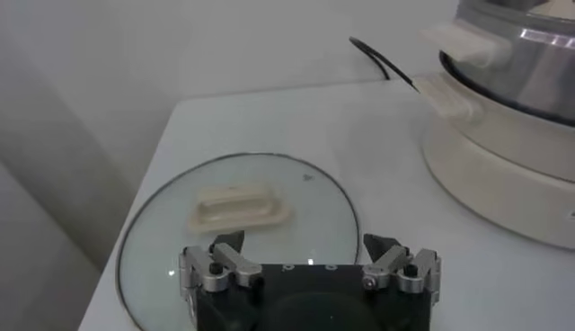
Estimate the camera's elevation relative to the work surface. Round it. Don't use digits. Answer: twenty-nine centimetres
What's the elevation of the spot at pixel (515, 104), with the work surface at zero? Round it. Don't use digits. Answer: fifteen centimetres
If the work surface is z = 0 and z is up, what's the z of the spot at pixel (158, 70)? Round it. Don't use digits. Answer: six centimetres
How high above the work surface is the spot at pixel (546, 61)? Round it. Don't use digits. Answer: nineteen centimetres
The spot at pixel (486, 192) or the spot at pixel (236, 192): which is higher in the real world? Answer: the spot at pixel (236, 192)
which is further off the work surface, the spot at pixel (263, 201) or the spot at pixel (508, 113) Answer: the spot at pixel (508, 113)
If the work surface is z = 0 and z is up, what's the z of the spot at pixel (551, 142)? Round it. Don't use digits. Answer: twelve centimetres
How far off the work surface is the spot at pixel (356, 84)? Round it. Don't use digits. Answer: zero centimetres
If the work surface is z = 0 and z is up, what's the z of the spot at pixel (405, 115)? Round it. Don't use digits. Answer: zero centimetres
